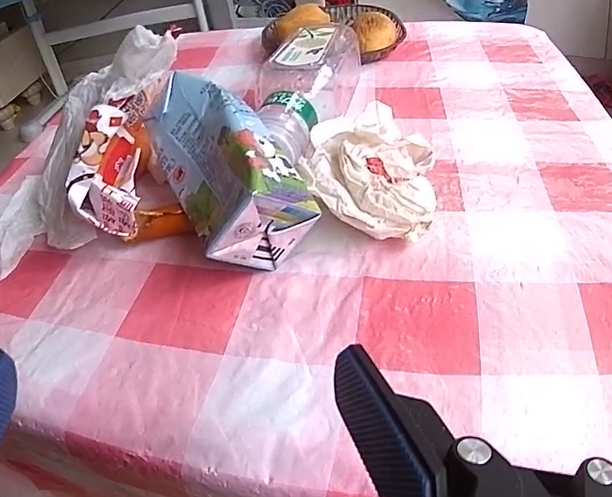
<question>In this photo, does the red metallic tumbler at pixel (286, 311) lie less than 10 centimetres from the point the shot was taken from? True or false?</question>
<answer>No red metallic tumbler in view, so I can't say.</answer>
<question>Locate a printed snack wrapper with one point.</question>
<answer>(104, 167)</answer>
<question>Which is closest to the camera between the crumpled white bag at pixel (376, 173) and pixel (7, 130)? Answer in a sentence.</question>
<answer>The crumpled white bag at pixel (376, 173) sits closer.</answer>
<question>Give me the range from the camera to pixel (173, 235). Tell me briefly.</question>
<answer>Maybe 27.0 centimetres.</answer>
